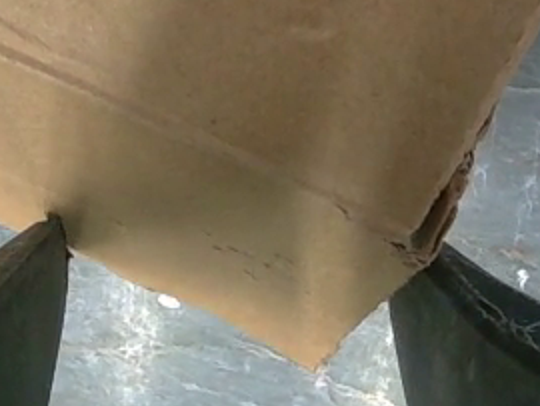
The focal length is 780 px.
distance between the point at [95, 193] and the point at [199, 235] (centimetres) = 2.0
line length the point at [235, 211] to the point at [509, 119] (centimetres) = 9.7
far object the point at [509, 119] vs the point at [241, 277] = point at [509, 119]
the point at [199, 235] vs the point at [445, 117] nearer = point at [445, 117]
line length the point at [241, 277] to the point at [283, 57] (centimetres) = 4.6
